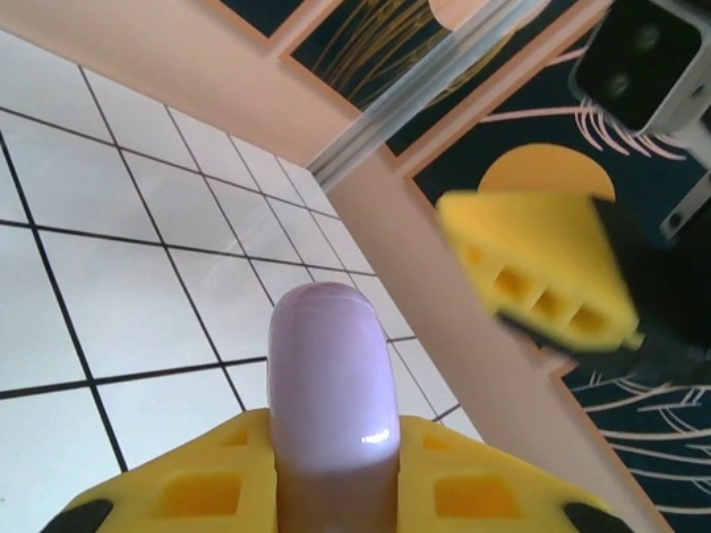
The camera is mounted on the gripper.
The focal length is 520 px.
So which is further, the spot at pixel x=569, y=422 or the lilac charging case?
Answer: The spot at pixel x=569, y=422
Of the spot at pixel x=310, y=309 and the spot at pixel x=27, y=25, which lies nearer to the camera?
Answer: The spot at pixel x=310, y=309
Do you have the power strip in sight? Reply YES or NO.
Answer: NO
